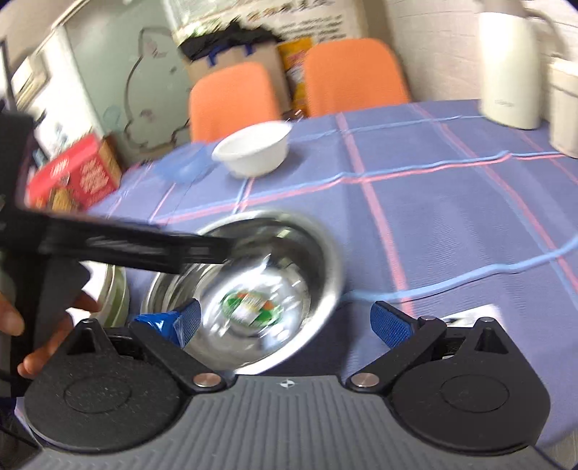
At what distance from the camera does the spot at <120, 48> appear, in metres? Just the number.
1.081
Depth ordering question: the spot at <302, 265> in front of the spot at <510, 191> relative to the camera?
Yes.
Report the point-to-point distance between the spot at <510, 191> and the spot at <394, 80>. I need it in metres. Just the number.
0.788
